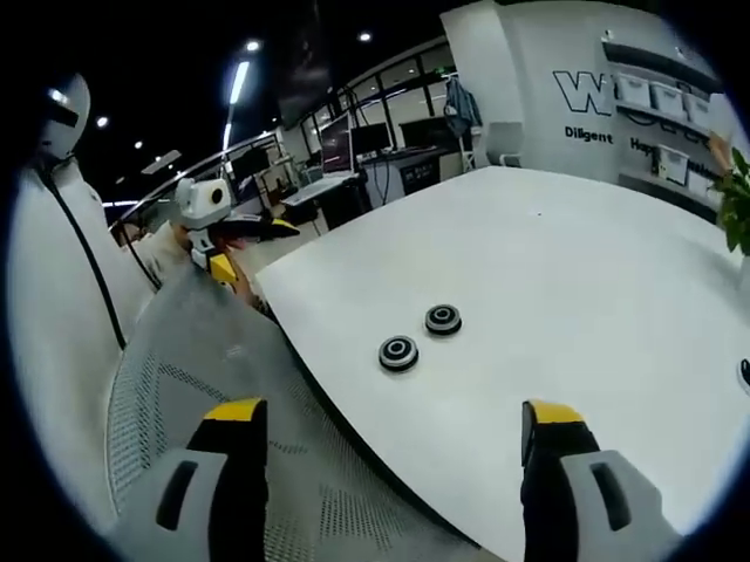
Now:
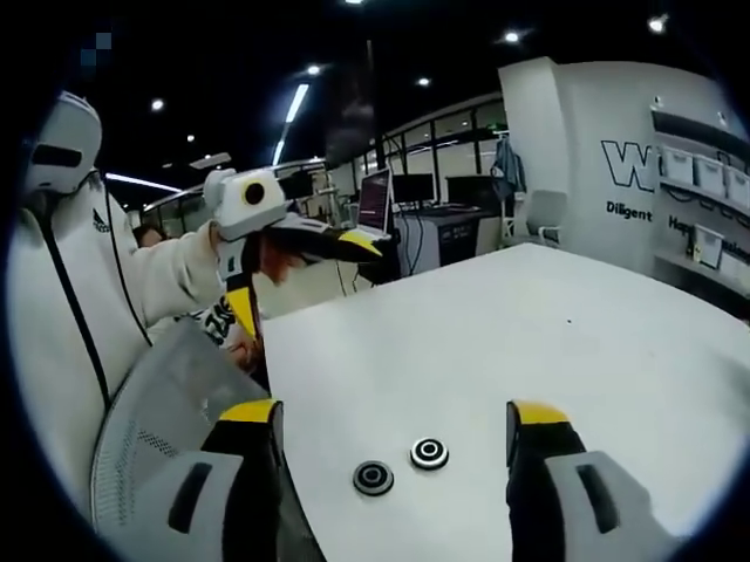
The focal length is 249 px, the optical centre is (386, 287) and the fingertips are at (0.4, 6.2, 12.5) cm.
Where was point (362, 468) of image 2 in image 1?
[386, 344]
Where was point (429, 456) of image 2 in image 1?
[443, 319]
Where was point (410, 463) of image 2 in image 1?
[426, 331]
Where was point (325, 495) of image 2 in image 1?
[355, 385]
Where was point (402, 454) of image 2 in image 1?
[417, 326]
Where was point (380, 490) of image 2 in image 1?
[406, 362]
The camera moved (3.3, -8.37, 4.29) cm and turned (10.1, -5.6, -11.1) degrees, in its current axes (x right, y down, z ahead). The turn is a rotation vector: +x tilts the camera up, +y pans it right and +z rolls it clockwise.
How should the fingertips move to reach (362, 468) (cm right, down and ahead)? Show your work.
Match in image 1: (386, 344)
Lens distortion: too large to triangulate
Depth by eye ~ 21.8 cm
Right of the camera ~ -2.6 cm
Down from the camera ~ 19.8 cm
From the fingertips = (right, down, depth) - fingertips = (-2.6, 19.8, 21.8) - (0.4, 6.2, 12.5) = (-3.0, 13.6, 9.3) cm
Between the fingers? no
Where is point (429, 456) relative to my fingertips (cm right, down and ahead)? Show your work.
Match in image 1: (443, 319)
Lens distortion: too large to triangulate
Depth by eye ~ 22.5 cm
Right of the camera ~ 4.7 cm
Down from the camera ~ 18.5 cm
From the fingertips = (right, down, depth) - fingertips = (4.7, 18.5, 22.5) - (0.4, 6.2, 12.5) = (4.3, 12.3, 10.0) cm
Between the fingers? no
